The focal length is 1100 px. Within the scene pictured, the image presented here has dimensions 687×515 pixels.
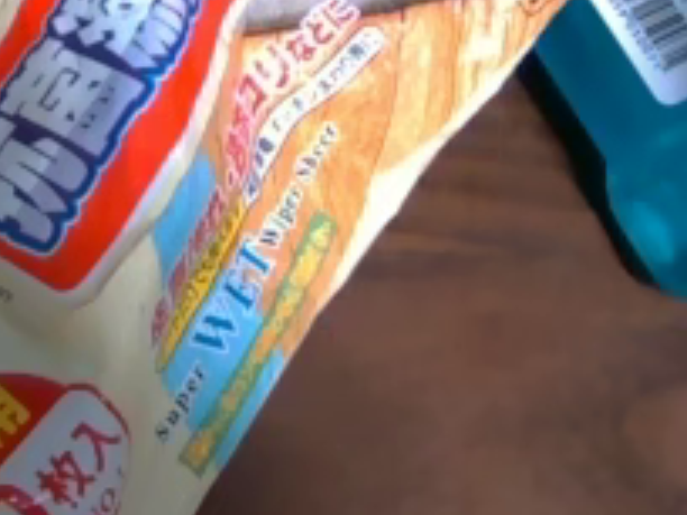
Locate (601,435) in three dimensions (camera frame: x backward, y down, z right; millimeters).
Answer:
(-226, 34, 48)

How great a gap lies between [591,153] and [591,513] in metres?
0.077

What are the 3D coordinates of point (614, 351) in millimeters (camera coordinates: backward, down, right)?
(-235, 18, 52)

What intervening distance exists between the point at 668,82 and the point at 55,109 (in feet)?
0.403

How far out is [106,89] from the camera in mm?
153

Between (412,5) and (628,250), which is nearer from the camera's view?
(412,5)

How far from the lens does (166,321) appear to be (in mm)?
158

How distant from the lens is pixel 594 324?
0.235 m

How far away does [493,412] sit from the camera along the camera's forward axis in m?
0.218

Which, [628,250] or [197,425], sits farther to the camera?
[628,250]

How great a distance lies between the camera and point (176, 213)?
0.160 metres

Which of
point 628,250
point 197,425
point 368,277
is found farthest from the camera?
point 628,250

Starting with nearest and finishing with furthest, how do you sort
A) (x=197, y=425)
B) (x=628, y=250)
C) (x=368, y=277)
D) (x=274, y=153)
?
(x=197, y=425) → (x=274, y=153) → (x=368, y=277) → (x=628, y=250)

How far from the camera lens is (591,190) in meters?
0.247

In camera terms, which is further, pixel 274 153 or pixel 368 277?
pixel 368 277

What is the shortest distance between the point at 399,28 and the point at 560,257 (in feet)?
0.224

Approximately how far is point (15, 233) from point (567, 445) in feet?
0.408

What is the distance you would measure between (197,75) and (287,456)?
72 mm

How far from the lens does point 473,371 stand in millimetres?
220

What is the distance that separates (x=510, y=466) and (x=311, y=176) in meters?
0.070

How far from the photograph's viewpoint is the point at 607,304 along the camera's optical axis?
0.781 ft

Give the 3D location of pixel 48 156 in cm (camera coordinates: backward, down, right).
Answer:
(-14.5, -1.4, -4.0)

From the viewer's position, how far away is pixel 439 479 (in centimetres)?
20.9
